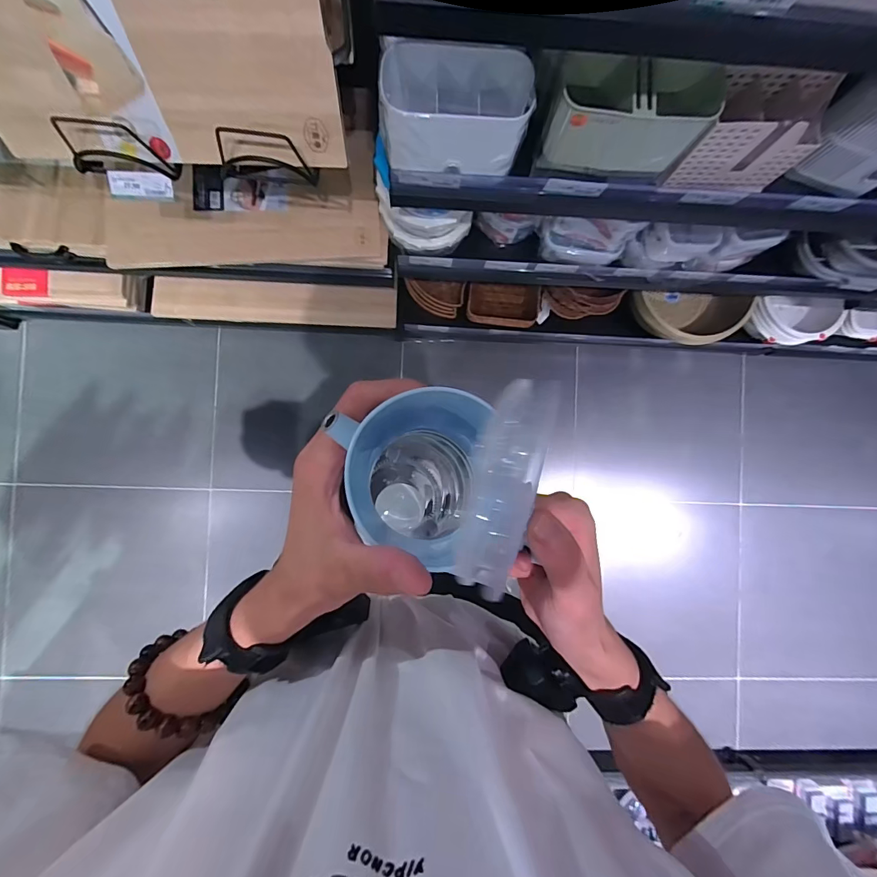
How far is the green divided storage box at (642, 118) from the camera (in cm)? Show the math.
Edge pixels: (549, 116), (719, 116)
Real span: about 23.8 cm
Span in pixels = 719 - 549 = 170 px
Focal length: about 420 px
Depth = focal length * real span / span in pixels = 420 * 23.8 / 170 = 58.8 cm
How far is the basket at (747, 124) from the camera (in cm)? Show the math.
Edge pixels: (664, 187), (843, 76)
Real span: about 30.9 cm
Span in pixels = sqrt((843 - 664)^2 + (187 - 76)^2) = 211 px
Depth = focal length * real span / span in pixels = 420 * 30.9 / 211 = 61.5 cm
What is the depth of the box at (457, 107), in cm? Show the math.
Edge pixels: (378, 107), (535, 107)
Real span: about 22.0 cm
Span in pixels = 535 - 378 = 157 px
Depth = focal length * real span / span in pixels = 420 * 22.0 / 157 = 58.9 cm
